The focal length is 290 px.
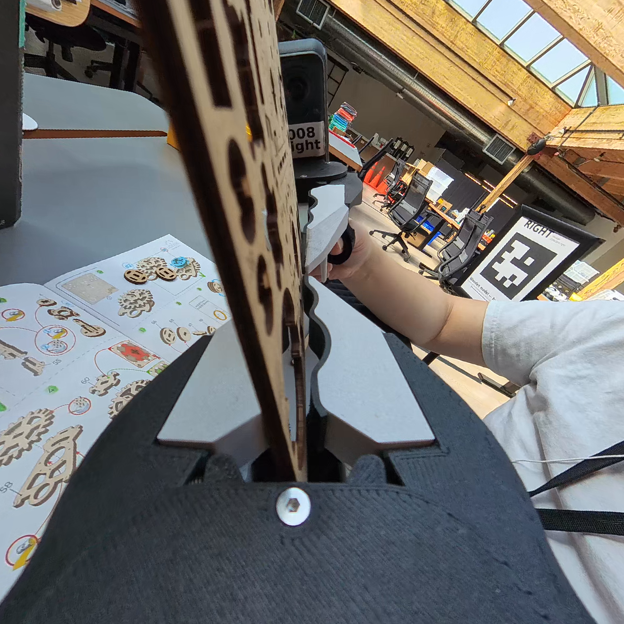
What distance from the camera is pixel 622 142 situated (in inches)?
177.42

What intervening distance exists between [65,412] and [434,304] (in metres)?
0.435

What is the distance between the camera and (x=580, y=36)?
9.953ft

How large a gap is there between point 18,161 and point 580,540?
0.535 m

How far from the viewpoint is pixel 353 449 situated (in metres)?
0.068

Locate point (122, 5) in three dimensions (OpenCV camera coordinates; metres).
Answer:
(-1.437, -2.316, 2.080)

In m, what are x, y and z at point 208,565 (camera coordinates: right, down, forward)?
(-0.016, 0.038, 0.044)

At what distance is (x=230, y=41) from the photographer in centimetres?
4.3

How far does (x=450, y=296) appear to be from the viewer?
46.8 cm

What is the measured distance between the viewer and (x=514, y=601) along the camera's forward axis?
0.042 metres

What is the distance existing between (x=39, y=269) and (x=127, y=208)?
0.145 m

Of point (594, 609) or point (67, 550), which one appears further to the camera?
point (594, 609)

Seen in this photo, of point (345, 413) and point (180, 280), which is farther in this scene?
point (180, 280)

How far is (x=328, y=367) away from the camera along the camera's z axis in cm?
8.3

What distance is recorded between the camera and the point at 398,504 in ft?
0.169

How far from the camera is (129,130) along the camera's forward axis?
19.57 inches

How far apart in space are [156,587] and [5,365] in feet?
0.595

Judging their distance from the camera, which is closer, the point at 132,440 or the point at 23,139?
the point at 132,440

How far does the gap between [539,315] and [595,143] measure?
22.327 ft

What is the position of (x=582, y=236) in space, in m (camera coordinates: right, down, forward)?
(0.634, -0.177, 0.697)

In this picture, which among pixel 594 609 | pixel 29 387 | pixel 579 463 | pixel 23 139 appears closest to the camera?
pixel 29 387

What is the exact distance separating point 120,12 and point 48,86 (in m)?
2.145

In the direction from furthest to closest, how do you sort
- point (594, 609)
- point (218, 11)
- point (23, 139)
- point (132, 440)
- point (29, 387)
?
point (23, 139) > point (594, 609) > point (29, 387) > point (132, 440) > point (218, 11)
